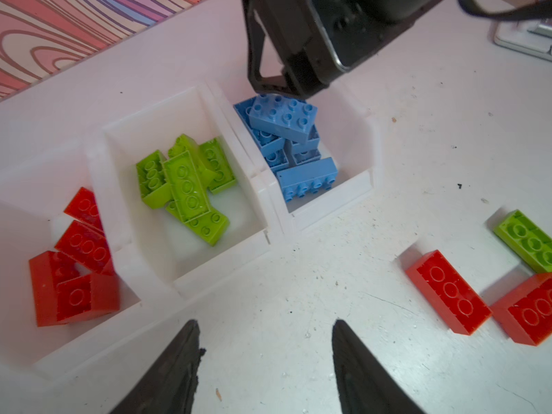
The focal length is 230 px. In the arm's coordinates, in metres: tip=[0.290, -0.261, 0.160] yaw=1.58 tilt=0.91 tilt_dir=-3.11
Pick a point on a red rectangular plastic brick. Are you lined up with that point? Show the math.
Red rectangular plastic brick: at (450, 295)
Spot straight below the gripper: (268, 327)
Offset right in the image ≈ 0.169 m
Offset up in the image ≈ 0.023 m
Image right, in the arm's axes = (cos(yaw), sin(yaw)) = (cos(1.58), sin(1.58)) = (-0.009, 1.000)
Image up, in the arm's axes = (-sin(yaw), cos(yaw)) = (-1.000, -0.009)
Move = offset right × image right + offset up × image up = 0.169 × (-0.009, 1.000) + 0.023 × (-1.000, -0.009) = (-0.025, 0.169) m
Goal = tip + move = (0.290, -0.261) + (-0.025, 0.169) = (0.265, -0.092) m
Length of the move = √((-0.025)² + 0.169²) = 0.171 m
Lined up (within 0.02 m)? 0.171 ≥ 0.02, so no
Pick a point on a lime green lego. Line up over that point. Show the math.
Lime green lego: at (225, 180)
Spot straight below the gripper: (268, 327)
Offset right in the image ≈ -0.048 m
Offset up in the image ≈ 0.147 m
Image right, in the arm's axes = (cos(yaw), sin(yaw)) = (cos(1.58), sin(1.58)) = (-0.009, 1.000)
Image up, in the arm's axes = (-sin(yaw), cos(yaw)) = (-1.000, -0.009)
Move = offset right × image right + offset up × image up = -0.048 × (-0.009, 1.000) + 0.147 × (-1.000, -0.009) = (-0.147, -0.049) m
Goal = tip + move = (0.290, -0.261) + (-0.147, -0.049) = (0.143, -0.310) m
Length of the move = √((-0.147)² + (-0.049)²) = 0.155 m
Lined up already (within 0.02 m)? 0.155 ≥ 0.02, so no
